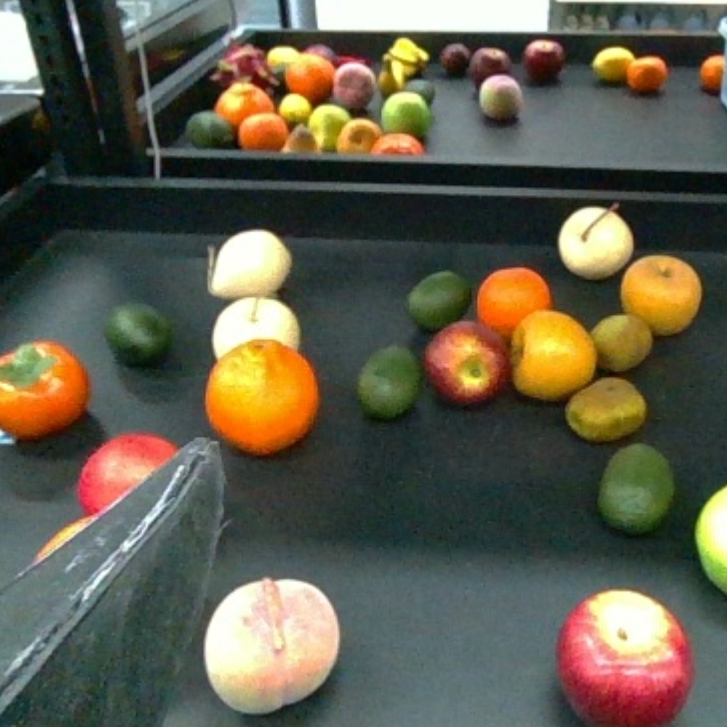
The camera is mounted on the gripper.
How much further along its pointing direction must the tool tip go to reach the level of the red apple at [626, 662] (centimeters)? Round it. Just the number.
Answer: 22
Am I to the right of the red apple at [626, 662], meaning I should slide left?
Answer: No
